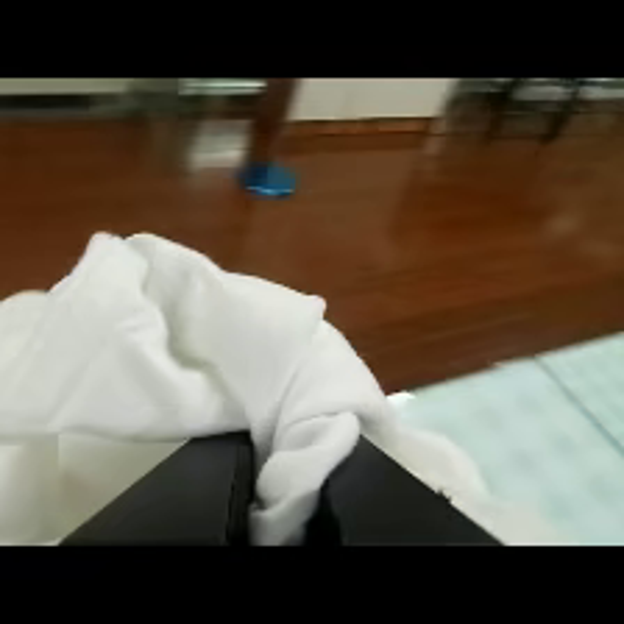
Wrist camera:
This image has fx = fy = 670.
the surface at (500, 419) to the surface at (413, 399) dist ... 0.127 m
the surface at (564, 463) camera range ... 0.909 m
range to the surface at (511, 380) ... 1.013 m
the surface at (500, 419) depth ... 0.947 m
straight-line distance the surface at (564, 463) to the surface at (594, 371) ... 0.228 m
